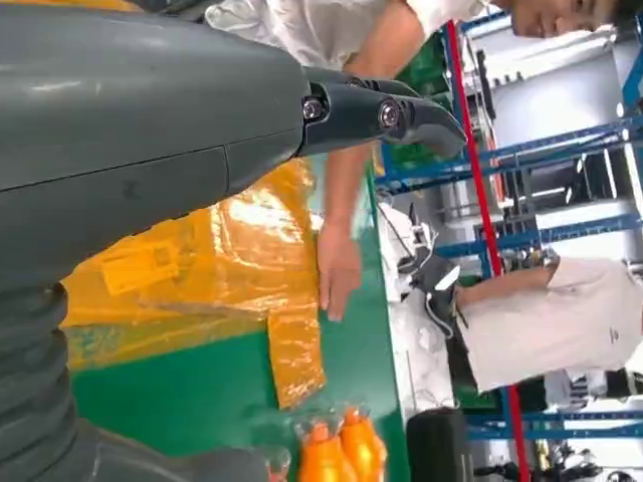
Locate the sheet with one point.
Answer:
(228, 252)

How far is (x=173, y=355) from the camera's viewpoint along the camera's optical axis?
0.397 metres

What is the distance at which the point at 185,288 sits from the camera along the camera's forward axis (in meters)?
0.404

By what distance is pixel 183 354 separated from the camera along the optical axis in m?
0.407

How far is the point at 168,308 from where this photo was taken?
1.256 ft

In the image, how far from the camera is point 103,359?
331 mm

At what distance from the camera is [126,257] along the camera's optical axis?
0.361m

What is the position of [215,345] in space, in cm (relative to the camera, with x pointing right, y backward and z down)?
(-10.5, -43.9, 10.5)

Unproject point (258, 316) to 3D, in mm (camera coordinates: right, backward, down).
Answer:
(-69, -488, 85)

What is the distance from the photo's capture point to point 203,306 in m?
0.419

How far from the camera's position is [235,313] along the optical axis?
458mm
